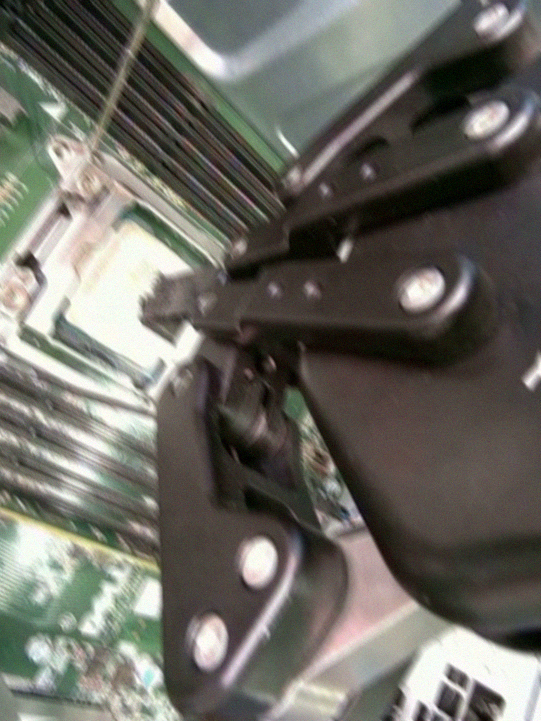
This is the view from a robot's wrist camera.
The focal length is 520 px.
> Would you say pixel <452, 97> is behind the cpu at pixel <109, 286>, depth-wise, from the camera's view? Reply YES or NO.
NO
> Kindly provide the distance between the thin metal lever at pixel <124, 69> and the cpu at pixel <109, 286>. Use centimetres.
7.0
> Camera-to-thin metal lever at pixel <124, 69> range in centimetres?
13.5
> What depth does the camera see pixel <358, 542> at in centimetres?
7.6
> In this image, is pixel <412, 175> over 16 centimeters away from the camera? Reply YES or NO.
NO
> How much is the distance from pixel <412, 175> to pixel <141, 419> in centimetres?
14.6
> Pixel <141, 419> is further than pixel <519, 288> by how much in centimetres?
13.3
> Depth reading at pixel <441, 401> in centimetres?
6.6
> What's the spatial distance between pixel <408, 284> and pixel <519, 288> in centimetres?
1.4
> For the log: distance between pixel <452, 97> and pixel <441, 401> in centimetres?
6.8
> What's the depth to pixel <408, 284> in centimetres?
7.0
